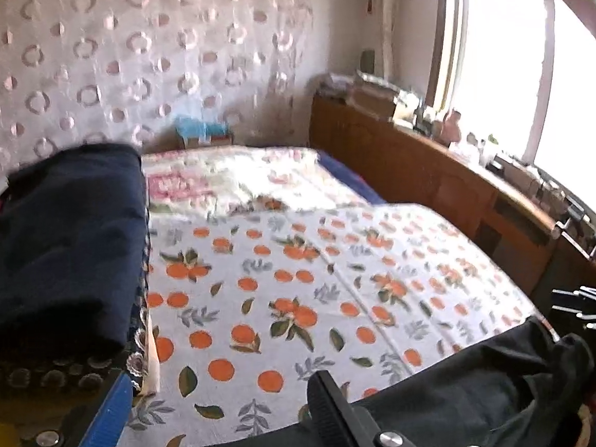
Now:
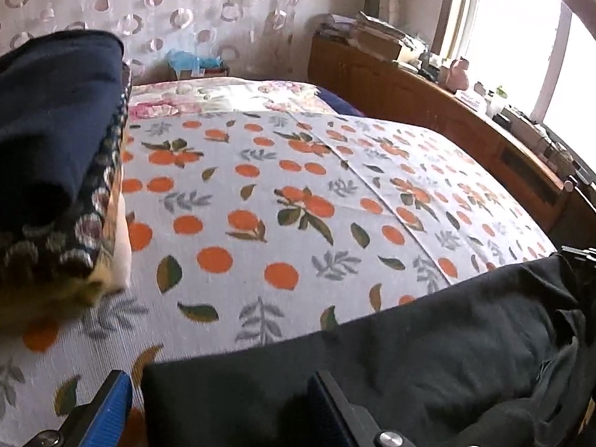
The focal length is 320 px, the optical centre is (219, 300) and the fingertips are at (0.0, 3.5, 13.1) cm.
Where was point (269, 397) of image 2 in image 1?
out of view
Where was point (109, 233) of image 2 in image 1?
[145, 356]
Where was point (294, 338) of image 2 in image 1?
[278, 429]
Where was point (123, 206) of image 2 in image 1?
[150, 325]
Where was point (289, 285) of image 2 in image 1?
[276, 389]
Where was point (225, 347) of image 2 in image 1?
[228, 437]
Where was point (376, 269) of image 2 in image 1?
[347, 369]
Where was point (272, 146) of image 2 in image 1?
[269, 255]
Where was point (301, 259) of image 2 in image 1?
[287, 366]
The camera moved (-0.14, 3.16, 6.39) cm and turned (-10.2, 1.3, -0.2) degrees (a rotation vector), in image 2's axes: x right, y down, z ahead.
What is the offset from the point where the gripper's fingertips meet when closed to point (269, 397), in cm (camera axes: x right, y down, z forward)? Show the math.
Match in image 1: out of view, so can't triangulate
Estimated depth ≈ 12.1 cm
Right of the camera ≈ 2.0 cm
Down from the camera ≈ 3.8 cm
From the fingertips = (right, down, depth) − fingertips = (2.0, 3.8, 12.1) − (0.0, 3.5, 13.1) = (2.0, 0.3, -1.0) cm
Between the fingers? maybe
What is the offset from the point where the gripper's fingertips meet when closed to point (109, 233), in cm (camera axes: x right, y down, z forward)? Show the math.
Match in image 1: (145, 356)
Lens distortion: too large to triangulate
Estimated depth ≈ 13.9 cm
Right of the camera ≈ -5.0 cm
Down from the camera ≈ -3.1 cm
From the fingertips = (right, down, depth) − fingertips = (-5.0, -3.1, 13.9) − (0.0, 3.5, 13.1) = (-5.0, -6.6, 0.8) cm
Between the fingers? no
